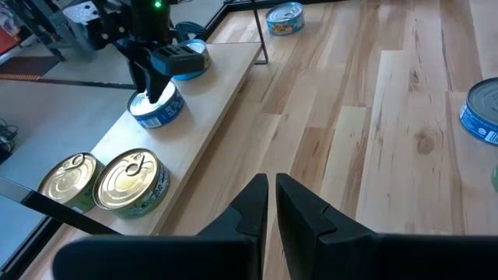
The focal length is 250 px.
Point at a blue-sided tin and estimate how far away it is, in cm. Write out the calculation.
Location: (285, 15)
Edges: (267, 22), (303, 16)
Size in the image = sqrt((303 - 267)^2 + (22 - 16)^2) = 36 px
Real size: about 7.8 cm
Depth = focal length * real size / size in the image = 250 * 7.8 / 36 = 54.2 cm
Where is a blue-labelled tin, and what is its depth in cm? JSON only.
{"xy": [479, 108], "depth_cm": 28.5}
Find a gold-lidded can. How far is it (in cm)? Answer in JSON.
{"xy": [132, 183], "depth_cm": 29.6}
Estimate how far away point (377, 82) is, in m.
0.395
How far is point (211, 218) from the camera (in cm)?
32.7
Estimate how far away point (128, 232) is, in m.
0.294
